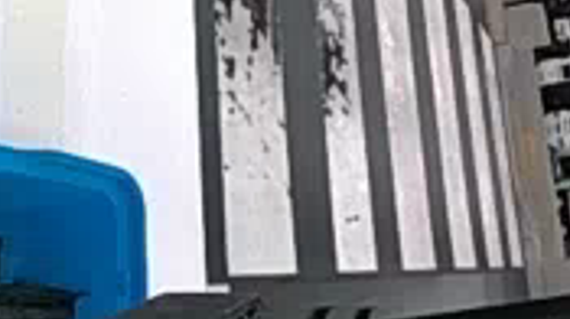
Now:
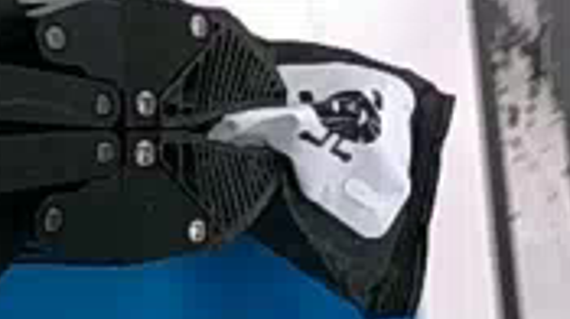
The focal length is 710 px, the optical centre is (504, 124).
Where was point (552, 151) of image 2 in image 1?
[269, 103]
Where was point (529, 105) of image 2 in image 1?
[248, 57]
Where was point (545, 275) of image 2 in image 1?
[255, 223]
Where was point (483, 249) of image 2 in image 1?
[190, 238]
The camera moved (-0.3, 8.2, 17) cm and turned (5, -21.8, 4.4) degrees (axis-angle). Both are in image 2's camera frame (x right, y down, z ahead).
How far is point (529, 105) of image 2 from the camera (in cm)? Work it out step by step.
Same point in image 1: (248, 57)
Lens distortion: small
Without the rotation = (248, 57) rotated by (-5, 21.8, -4.4) degrees = (527, 130)
Parallax in y = 130 - 105 = 25 px
Pixels from centre = 130 - 124 = 6 px
Depth = (focal length · move down - pixels from centre · move ahead) / parallax = (710 · 8.2 - 6 · 17) / 25 = (5822 - 102) / 25 = 5720 / 25 = 228.8 cm
